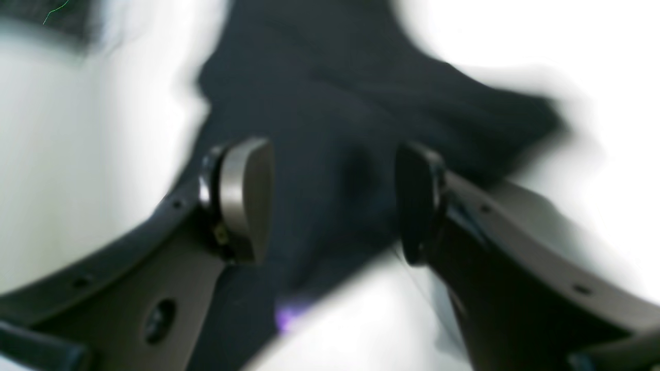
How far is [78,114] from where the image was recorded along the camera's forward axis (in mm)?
667

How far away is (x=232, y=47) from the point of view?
1.207 feet

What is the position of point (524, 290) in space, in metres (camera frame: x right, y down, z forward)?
(0.038, 0.021, 0.055)

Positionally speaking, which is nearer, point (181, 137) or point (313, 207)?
point (313, 207)

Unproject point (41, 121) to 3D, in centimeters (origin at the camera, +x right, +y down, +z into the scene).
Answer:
(-64.0, -14.3, 61.5)

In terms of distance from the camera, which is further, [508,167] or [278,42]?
[278,42]

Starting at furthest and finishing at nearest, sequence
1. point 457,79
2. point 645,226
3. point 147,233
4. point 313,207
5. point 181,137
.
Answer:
point 181,137 > point 313,207 > point 457,79 > point 645,226 > point 147,233

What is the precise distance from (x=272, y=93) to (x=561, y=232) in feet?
0.882

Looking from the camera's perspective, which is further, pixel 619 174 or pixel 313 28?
pixel 313 28

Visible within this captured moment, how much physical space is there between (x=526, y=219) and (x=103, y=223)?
766 mm

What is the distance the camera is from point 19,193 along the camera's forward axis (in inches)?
21.52

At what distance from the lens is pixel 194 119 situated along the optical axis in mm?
432

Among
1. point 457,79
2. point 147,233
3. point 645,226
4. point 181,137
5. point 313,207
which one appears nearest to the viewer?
point 147,233

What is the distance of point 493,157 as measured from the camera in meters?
0.155

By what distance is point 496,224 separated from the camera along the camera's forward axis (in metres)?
0.068

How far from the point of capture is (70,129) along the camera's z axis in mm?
646

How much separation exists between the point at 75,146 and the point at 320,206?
2.332 ft

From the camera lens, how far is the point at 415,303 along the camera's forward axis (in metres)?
0.179

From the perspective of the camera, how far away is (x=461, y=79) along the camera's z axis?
0.552 ft

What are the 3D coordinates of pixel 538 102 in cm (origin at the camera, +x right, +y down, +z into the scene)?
(10.5, -4.2, 14.2)

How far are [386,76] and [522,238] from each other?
0.170 metres

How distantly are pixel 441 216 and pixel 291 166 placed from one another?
0.655 feet

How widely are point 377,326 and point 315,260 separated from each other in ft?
0.230
